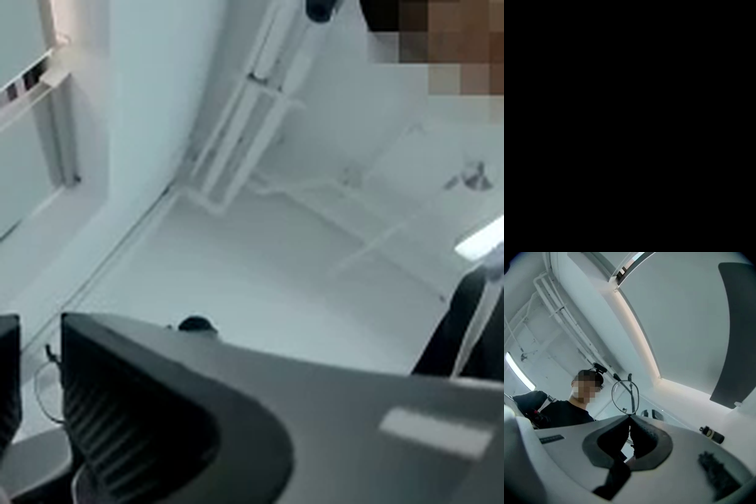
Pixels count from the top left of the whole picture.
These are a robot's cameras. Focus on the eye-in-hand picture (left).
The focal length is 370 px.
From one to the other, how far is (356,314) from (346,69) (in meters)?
1.556

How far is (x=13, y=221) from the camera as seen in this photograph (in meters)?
1.218

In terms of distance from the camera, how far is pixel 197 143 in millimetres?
2310

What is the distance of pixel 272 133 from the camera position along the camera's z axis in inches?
81.47

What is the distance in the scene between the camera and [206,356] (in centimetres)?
10.2

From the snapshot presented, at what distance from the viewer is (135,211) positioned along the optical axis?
2.114m

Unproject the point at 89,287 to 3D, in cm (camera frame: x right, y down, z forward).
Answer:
(-93.5, 25.1, 216.1)

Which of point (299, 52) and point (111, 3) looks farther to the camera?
point (299, 52)

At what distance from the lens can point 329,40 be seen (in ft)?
6.168

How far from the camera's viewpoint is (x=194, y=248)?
2.560 metres

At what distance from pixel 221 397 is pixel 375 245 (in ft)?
9.638

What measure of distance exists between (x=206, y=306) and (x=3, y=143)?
1801 millimetres

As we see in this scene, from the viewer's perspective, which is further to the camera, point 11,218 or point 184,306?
point 184,306

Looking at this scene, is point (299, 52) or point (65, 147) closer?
point (65, 147)

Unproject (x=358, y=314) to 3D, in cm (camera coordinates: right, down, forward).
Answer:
(71.3, 41.7, 281.6)

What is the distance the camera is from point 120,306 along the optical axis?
228.2 centimetres

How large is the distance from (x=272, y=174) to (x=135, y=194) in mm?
1209
